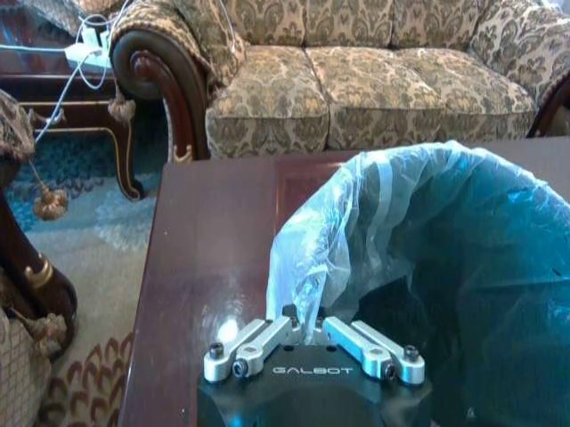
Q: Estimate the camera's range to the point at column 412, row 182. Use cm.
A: approximately 24.0 cm
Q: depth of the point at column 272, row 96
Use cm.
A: approximately 121.4 cm
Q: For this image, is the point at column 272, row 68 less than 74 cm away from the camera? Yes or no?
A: no
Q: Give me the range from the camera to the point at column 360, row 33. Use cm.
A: approximately 164.1 cm
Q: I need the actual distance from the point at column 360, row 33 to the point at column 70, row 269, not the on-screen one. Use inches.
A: approximately 66.2 in
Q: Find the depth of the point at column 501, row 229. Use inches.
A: approximately 9.6 in
